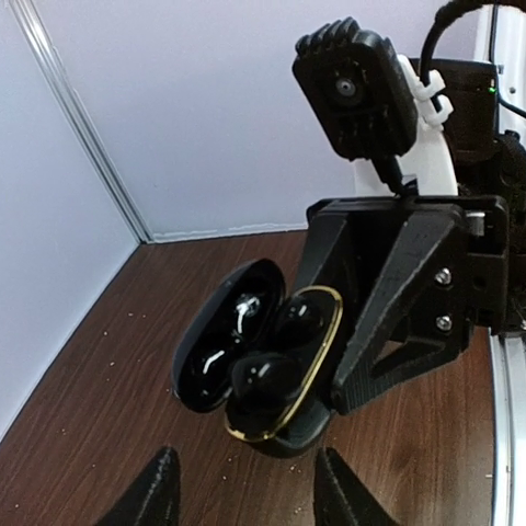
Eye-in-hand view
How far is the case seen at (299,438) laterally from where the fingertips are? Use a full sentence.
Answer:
The TCP must translate sideways to align with the case seen at (299,438), by 0.6 inches right.
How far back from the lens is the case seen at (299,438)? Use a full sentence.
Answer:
The camera sees the case seen at (299,438) at a depth of 3.9 inches.
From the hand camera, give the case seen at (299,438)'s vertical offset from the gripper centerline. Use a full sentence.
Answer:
From the hand camera's perspective, the case seen at (299,438) is offset from the gripper centerline by 0.1 inches up.
